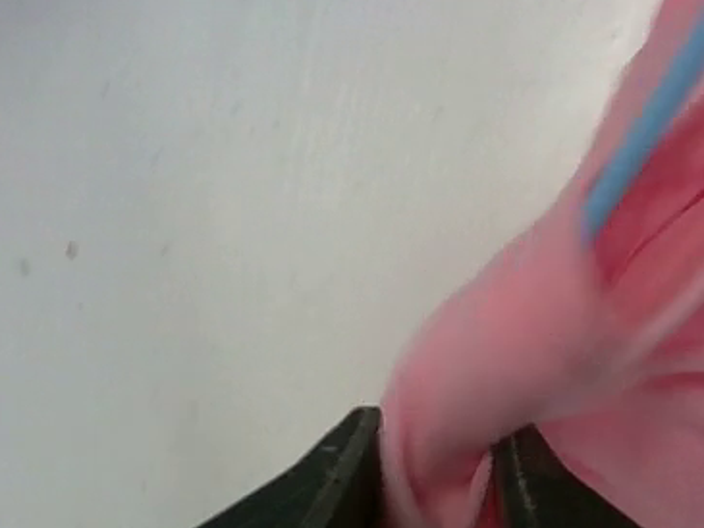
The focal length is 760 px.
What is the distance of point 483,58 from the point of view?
27.6 cm

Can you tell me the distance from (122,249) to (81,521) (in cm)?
12.3

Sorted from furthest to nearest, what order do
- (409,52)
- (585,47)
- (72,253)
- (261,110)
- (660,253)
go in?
1. (72,253)
2. (261,110)
3. (409,52)
4. (585,47)
5. (660,253)

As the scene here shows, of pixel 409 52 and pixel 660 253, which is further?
pixel 409 52

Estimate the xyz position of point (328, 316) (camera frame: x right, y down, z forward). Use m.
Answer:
(-0.008, 0.020, 0.299)

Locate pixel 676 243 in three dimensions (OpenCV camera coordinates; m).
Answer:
(0.097, -0.007, 0.216)

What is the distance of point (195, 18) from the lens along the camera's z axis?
12.77 inches

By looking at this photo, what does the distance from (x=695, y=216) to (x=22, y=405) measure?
298mm

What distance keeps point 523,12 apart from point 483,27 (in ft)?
0.050

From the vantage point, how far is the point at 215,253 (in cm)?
31.9

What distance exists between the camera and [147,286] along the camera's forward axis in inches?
13.07

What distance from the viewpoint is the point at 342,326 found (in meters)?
0.296

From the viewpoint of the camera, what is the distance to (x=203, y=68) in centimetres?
32.3

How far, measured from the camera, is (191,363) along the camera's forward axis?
323 millimetres

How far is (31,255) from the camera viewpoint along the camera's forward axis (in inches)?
14.04

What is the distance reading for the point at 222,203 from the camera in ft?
1.045

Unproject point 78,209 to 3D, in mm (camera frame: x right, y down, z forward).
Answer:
(-116, -23, 347)

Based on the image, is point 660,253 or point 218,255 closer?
point 660,253

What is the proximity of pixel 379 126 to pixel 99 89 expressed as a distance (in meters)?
0.128

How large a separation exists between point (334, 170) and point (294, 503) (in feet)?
0.701

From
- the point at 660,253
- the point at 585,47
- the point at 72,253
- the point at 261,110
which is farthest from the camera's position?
the point at 72,253

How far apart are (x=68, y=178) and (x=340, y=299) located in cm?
13.7

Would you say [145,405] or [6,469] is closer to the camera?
[145,405]
